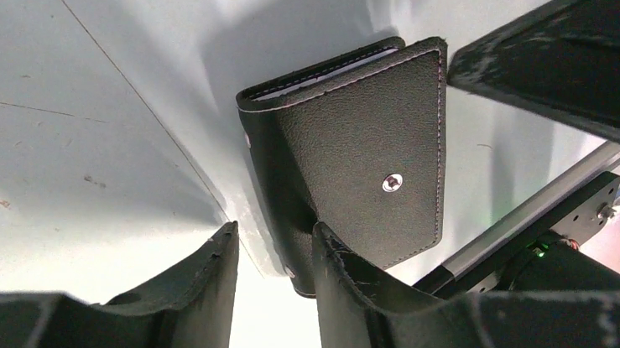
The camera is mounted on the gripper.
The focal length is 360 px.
Determine whether the gripper is lined up with the silver snap located at (392, 183) to a tolerance of 30 mm. No.
Sideways, where's the wallet located at (342, 122) compared to the fingertips? Roughly is fine. Right: 25 mm.
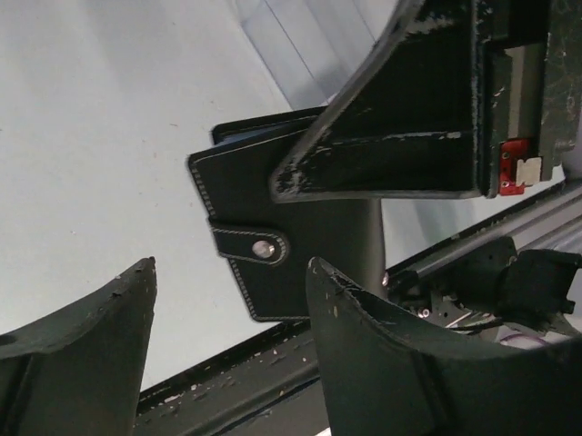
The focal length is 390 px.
Determine whether the gripper is lined up with the black card holder located at (272, 235) to a tolerance of 10 mm. No.
